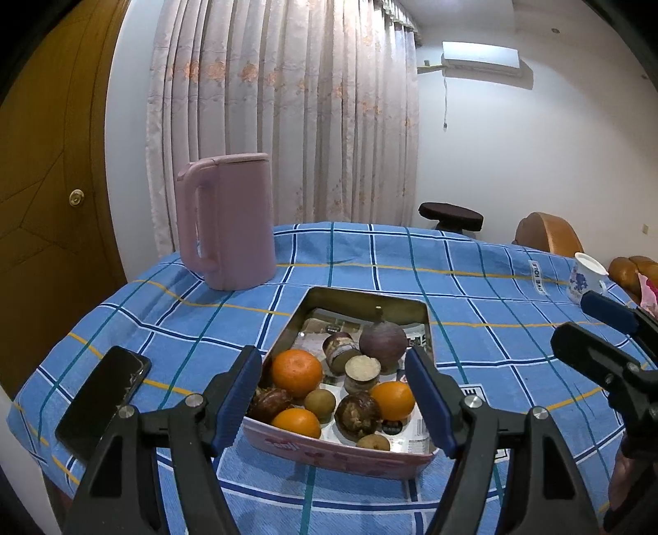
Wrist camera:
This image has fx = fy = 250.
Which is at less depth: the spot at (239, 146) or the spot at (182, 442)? the spot at (182, 442)
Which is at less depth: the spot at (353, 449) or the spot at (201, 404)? the spot at (201, 404)
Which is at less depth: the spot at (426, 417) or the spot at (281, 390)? the spot at (426, 417)
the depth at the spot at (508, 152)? approx. 1.811 meters
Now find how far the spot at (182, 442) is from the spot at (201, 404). approx. 0.017 meters
